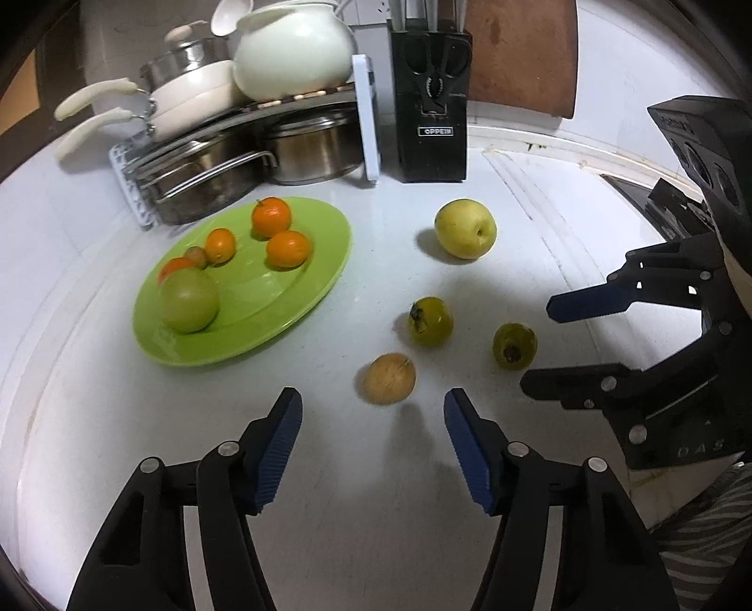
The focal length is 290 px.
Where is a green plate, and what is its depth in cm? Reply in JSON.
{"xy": [279, 325], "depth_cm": 17.4}
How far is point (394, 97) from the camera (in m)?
0.27
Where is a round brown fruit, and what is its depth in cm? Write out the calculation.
Pixel: (388, 379)
Endpoints: (359, 379), (416, 379)
Span in pixels = 416 - 359 = 57 px
Real span ≈ 2.9 cm
Distance from the camera = focal length × real span / span in pixels = 290 × 2.9 / 57 = 14.8 cm
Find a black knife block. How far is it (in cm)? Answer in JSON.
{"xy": [433, 104], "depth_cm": 26.2}
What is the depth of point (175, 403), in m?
0.16
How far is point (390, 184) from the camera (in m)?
0.34
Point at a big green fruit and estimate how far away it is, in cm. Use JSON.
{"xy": [189, 301], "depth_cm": 17.3}
